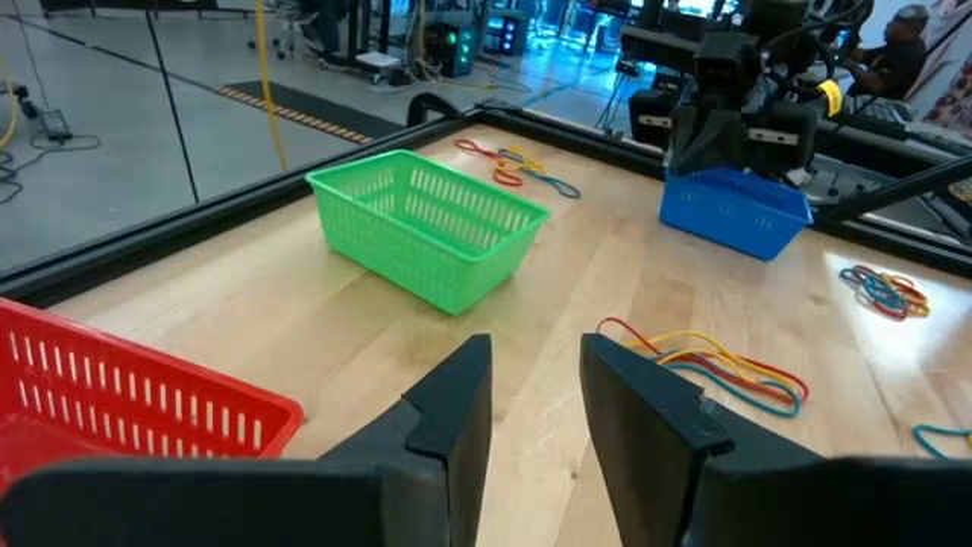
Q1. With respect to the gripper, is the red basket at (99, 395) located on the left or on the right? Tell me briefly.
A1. Easy: left.

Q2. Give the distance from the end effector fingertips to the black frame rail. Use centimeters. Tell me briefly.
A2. Roughly 31.5 centimeters.

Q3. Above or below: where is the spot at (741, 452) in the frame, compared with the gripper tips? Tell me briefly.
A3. The spot at (741, 452) appears below the gripper tips in the frame.

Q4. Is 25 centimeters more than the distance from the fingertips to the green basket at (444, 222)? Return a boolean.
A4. false

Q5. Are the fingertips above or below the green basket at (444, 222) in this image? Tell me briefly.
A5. The fingertips appear below the green basket at (444, 222) in the image.

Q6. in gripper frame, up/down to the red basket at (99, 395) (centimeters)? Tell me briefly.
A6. Should be 5.9 centimeters down.

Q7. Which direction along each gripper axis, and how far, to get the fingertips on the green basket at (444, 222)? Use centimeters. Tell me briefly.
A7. You'd move 5.1 centimeters left, 4.4 centimeters down and 32.1 centimeters forward.

